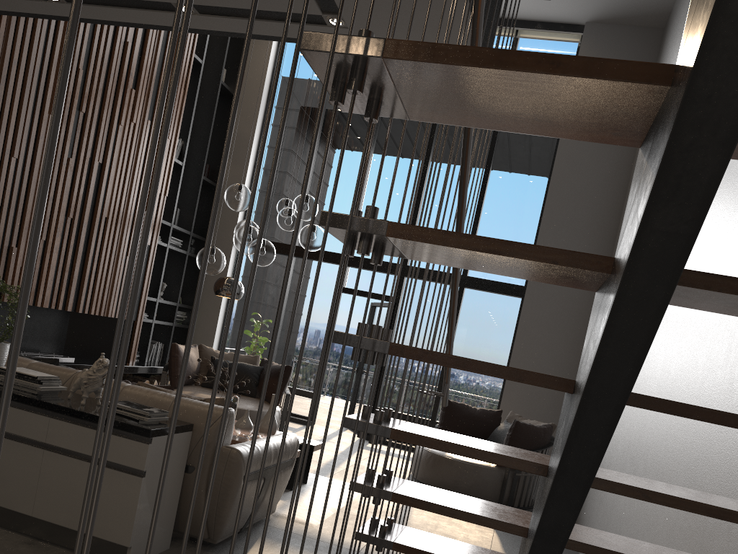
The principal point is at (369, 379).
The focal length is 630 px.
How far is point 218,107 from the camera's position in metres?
9.33

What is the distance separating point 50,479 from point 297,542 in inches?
59.1

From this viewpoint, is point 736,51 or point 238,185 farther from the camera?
point 238,185

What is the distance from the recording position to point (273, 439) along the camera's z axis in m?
3.93

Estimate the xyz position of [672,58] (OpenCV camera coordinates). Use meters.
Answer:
(3.07, -3.25, 6.40)

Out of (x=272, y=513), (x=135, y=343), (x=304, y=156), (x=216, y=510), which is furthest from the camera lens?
(x=304, y=156)

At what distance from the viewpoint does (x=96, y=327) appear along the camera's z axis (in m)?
7.59

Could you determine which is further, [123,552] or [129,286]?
[123,552]

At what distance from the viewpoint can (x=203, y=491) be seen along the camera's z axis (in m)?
3.45

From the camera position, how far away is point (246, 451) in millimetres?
3477

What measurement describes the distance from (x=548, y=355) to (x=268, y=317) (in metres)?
4.09

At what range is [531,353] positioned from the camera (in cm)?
831

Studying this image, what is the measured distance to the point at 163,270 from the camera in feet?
27.9

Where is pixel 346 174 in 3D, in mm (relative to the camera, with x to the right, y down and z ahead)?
(-331, -2981, 9187)

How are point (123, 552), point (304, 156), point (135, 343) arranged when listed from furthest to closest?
point (304, 156), point (135, 343), point (123, 552)

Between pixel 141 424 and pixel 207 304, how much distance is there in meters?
6.60

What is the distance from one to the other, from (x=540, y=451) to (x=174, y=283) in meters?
5.63

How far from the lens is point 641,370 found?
4.21 m

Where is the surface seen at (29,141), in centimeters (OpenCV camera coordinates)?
(-312, -218, 579)

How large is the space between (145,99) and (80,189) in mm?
1478

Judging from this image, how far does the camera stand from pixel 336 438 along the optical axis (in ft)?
27.8

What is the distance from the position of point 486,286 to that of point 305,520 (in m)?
5.16

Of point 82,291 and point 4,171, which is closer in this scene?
point 4,171
